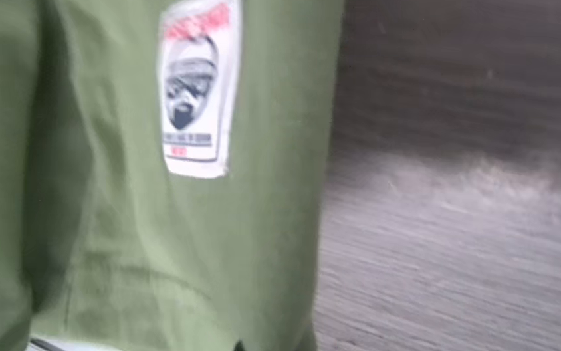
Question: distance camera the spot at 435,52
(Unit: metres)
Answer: 0.125 m

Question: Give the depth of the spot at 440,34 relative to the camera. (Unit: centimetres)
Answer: 12.2 cm

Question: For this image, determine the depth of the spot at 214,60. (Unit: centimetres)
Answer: 11.9 cm

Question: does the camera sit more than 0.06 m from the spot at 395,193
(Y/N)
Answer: Y

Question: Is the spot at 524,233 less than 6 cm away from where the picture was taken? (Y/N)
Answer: N

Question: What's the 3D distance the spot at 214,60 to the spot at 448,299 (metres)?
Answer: 0.109 m

